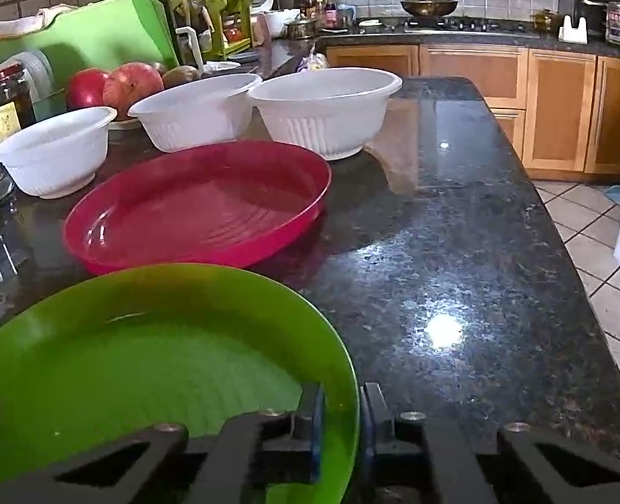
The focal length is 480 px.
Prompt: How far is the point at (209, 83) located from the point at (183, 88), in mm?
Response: Approximately 28mm

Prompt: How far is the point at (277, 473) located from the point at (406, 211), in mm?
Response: Approximately 234mm

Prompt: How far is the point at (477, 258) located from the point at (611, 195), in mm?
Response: Approximately 2674mm

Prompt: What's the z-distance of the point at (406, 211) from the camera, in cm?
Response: Approximately 30.1cm

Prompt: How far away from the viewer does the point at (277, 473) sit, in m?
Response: Approximately 0.088m

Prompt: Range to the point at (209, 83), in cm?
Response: Approximately 46.9cm

